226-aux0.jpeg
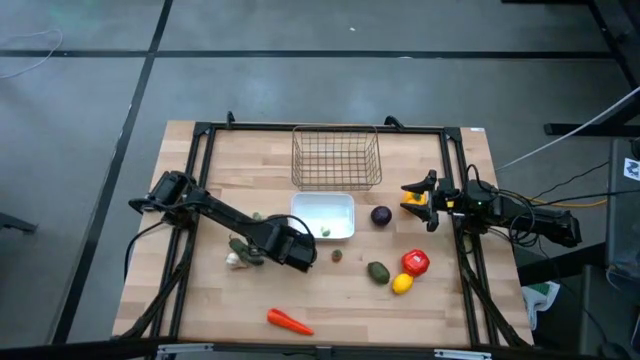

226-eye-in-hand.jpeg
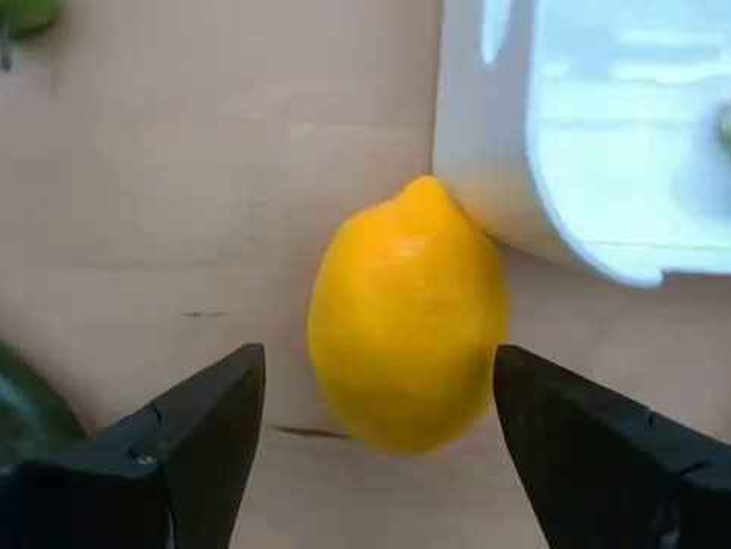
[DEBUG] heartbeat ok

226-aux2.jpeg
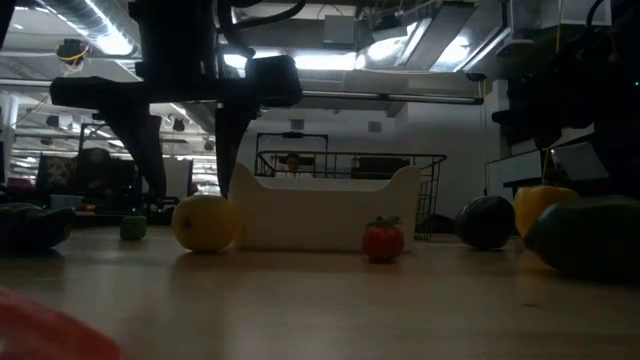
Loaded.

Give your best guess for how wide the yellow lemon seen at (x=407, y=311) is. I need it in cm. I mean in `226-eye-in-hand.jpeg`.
5.5
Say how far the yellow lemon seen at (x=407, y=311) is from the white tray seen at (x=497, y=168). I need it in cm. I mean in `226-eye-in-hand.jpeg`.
3.8
